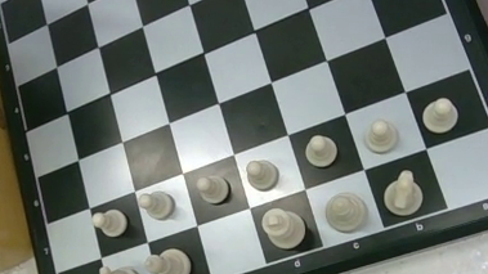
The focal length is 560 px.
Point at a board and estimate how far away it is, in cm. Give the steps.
Position in the image: (211, 35)
Opposite edges: (12, 144), (479, 16)
Span in the image = sqrt((479 - 12)^2 + (144 - 16)^2) = 484 px
Actual span: about 27.9 cm
Depth = focal length * actual span / span in the image = 560 * 27.9 / 484 = 32.3 cm
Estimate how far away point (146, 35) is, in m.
0.338
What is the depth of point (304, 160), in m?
0.298
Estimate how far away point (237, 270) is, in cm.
30.4
